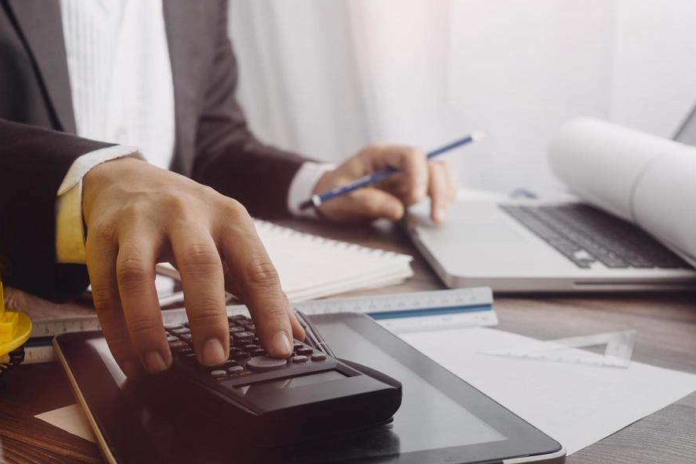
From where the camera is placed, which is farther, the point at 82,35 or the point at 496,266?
the point at 82,35

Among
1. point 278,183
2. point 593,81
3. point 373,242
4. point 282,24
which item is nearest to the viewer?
point 373,242

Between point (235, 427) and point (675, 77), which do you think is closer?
point (235, 427)

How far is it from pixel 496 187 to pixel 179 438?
135cm

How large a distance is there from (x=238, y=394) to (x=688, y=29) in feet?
4.19

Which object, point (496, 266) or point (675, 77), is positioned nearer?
point (496, 266)

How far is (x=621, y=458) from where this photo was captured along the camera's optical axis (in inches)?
20.1

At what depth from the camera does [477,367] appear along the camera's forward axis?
2.14 feet

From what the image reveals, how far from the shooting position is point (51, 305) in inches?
29.1

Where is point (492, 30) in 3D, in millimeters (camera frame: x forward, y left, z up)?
(1672, -263, 369)

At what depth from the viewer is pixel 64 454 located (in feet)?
1.56

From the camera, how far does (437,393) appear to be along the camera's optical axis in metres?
0.54

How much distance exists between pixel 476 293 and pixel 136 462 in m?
0.42

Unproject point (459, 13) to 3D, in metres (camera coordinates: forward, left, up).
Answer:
(1.69, -0.21, 0.41)

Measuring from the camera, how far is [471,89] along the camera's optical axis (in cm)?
172

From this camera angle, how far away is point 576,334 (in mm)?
757

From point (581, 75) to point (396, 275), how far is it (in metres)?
0.86

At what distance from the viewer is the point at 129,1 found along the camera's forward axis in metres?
1.32

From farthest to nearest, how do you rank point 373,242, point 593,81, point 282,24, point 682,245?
1. point 282,24
2. point 593,81
3. point 373,242
4. point 682,245

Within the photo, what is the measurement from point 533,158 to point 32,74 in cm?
96

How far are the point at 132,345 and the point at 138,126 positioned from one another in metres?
0.93

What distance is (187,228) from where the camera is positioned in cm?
52

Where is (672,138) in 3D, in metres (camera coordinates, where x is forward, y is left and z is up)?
(1.38, -0.48, 0.14)
